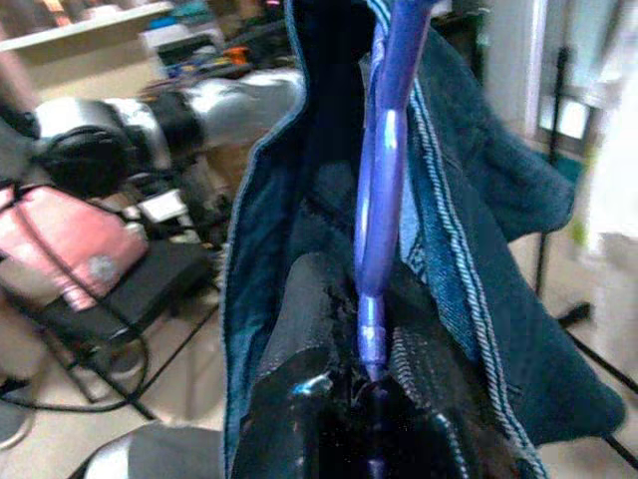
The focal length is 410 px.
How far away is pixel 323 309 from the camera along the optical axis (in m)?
0.07

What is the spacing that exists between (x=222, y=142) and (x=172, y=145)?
47 mm

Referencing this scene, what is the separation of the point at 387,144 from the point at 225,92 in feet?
1.08

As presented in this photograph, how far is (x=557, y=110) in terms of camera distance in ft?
2.45

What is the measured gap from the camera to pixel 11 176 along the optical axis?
275 mm

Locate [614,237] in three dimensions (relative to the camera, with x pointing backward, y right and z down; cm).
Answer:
(-62.7, 46.2, 0.4)

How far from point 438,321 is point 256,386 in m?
0.03

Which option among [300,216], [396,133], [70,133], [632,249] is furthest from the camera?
[632,249]

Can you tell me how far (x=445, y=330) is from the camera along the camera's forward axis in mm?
67

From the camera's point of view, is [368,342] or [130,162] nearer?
[368,342]

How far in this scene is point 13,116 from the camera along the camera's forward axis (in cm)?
27.2

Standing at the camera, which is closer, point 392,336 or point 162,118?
point 392,336

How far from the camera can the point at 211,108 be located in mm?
351

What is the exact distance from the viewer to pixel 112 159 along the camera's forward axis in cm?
30.3

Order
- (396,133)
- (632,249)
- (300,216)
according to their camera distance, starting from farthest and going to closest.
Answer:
(632,249) → (300,216) → (396,133)

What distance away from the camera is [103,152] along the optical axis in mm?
298

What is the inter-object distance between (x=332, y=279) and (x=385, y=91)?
33mm

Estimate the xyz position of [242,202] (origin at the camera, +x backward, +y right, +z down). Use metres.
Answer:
(-0.150, -0.028, -0.012)

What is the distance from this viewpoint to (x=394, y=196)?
0.210 ft

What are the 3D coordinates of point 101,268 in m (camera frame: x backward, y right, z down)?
(-1.062, -0.576, 0.091)

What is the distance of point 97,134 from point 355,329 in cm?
29.8
